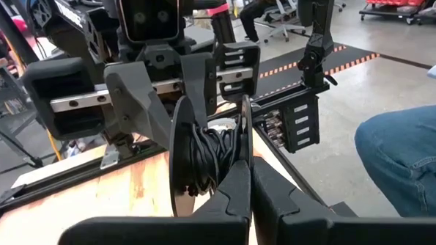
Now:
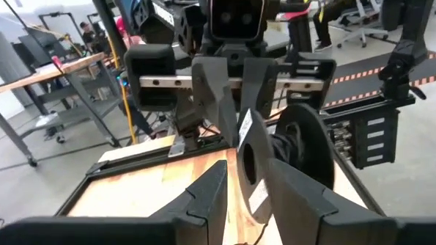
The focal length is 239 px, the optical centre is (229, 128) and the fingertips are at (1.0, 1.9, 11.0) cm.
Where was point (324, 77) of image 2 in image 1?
[252, 64]
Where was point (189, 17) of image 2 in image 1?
[95, 22]
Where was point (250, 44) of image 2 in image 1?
[173, 43]
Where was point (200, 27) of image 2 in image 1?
[112, 32]
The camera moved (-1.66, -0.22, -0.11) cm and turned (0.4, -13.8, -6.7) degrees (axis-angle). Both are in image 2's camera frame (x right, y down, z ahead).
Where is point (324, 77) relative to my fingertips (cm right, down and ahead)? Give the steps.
In image 1: (252, 64)
Lens distortion: small
With the camera's turn undone = (252, 64) rotated by (-0.4, 13.8, 6.7) degrees = (320, 69)
Shift in y = 69 - 77 = -8 px, too small to triangulate
Estimated depth ~ 22.4 cm
Right of the camera ~ 9.1 cm
Down from the camera ~ -4.8 cm
Offset = (right, down, depth) - fingertips = (9.1, -4.8, 22.4) - (1.0, 1.9, 11.0) = (8.1, -6.7, 11.4) cm
Would the fingertips close on that exact spot? no
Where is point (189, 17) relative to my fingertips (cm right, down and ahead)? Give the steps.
In image 1: (95, 22)
Lens distortion: too large to triangulate
Estimated depth ~ 28.5 cm
Right of the camera ~ -4.8 cm
Down from the camera ~ -13.4 cm
Offset = (right, down, depth) - fingertips = (-4.8, -13.4, 28.5) - (1.0, 1.9, 11.0) = (-5.8, -15.3, 17.5) cm
Would the fingertips close on that exact spot? no
